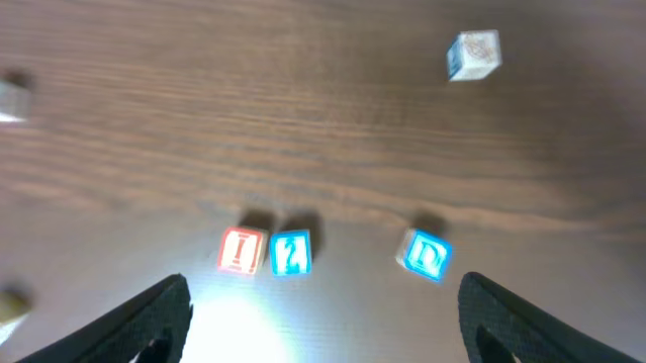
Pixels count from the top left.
(1) I want to know how far the surface at 302,158 is from the surface at 515,80. Use a full sentence.
Solution: Taking depth into account, the surface at 302,158 and the surface at 515,80 are 20.5 centimetres apart.
(2) For this image, determine the depth of the surface at 261,74. Use a full sentence.
Solution: The range from the camera to the surface at 261,74 is 29.9 centimetres.
(3) Roughly how far is the surface at 261,74 from the surface at 539,305 in the actual scene? Use a full sentence.
Solution: distance from the surface at 261,74 to the surface at 539,305 is roughly 31.6 centimetres
